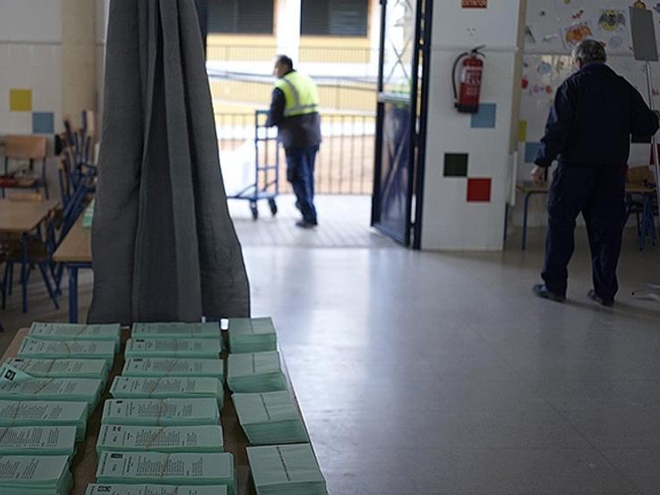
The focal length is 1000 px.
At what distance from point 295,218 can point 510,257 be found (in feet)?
8.19

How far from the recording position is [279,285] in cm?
741

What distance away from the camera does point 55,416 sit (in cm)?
241

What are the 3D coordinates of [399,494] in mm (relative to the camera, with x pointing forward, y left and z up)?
(4019, -272, -978)

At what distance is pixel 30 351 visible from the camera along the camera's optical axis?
2.88 m

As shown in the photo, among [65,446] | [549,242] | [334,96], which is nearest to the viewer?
[65,446]

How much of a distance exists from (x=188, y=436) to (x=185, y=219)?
0.99 meters

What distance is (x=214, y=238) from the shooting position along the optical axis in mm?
3295

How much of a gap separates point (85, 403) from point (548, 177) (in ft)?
26.3

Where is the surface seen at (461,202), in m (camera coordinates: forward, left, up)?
(8.92, -1.15, 0.40)

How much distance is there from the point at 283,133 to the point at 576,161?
3.71 m

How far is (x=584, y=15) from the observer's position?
986 centimetres

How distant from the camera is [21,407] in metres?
2.46

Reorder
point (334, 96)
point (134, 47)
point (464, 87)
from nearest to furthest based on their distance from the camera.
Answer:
point (134, 47)
point (464, 87)
point (334, 96)

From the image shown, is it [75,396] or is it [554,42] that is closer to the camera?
[75,396]

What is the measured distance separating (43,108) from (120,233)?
6.33m

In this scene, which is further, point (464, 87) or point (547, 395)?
point (464, 87)

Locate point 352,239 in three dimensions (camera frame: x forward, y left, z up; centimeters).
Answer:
(934, -20, 7)

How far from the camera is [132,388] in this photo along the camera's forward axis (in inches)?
103

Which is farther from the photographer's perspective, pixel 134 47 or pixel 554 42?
pixel 554 42

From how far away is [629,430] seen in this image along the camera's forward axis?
15.9 ft

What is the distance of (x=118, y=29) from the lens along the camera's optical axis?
10.3ft

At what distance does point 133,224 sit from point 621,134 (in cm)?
451
